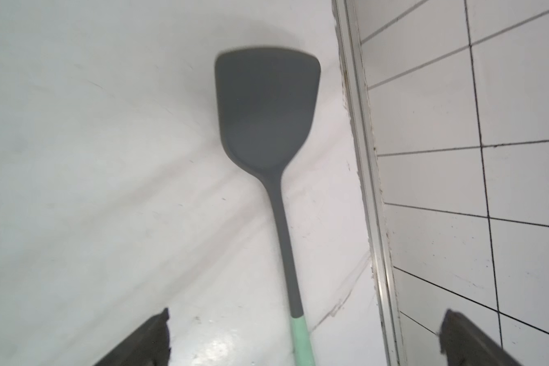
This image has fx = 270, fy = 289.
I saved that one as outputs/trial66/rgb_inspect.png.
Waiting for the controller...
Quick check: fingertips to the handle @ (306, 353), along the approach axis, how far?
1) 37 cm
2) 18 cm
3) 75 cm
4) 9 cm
4)
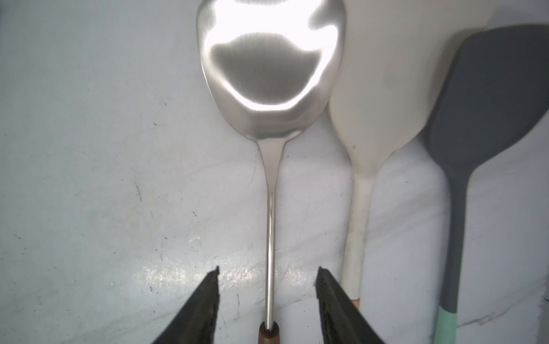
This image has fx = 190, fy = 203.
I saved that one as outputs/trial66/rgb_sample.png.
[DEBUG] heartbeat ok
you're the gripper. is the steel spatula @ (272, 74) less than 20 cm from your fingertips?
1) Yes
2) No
1)
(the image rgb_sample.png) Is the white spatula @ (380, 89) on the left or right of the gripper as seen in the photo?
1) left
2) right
2)
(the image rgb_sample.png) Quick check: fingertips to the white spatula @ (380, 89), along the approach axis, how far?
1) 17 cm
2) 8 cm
2)
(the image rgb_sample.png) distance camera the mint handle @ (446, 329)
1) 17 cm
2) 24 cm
1)
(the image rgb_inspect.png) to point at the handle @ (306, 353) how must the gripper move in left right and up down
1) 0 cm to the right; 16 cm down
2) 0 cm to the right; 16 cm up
1)
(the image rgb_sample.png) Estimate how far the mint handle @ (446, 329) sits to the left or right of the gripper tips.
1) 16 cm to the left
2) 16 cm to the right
2)
